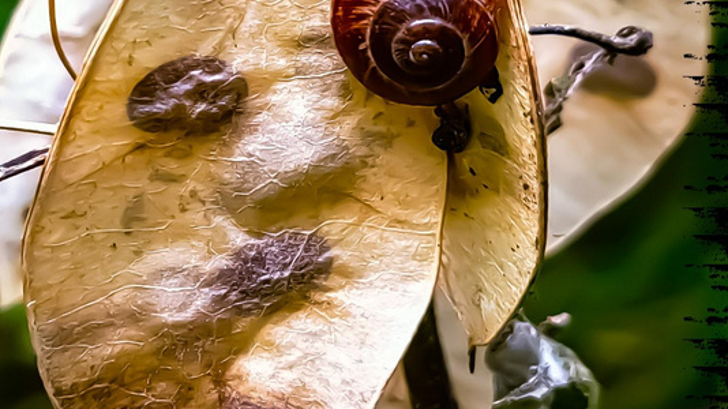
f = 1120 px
The brown snail shell is at a depth of 8.0 centimeters.
Measured across, the brown seed at pixel [267, 273] comes to 0.5 centimeters.
The real-world length of the brown seed at pixel [267, 273] comes to approximately 1.0 centimeters.
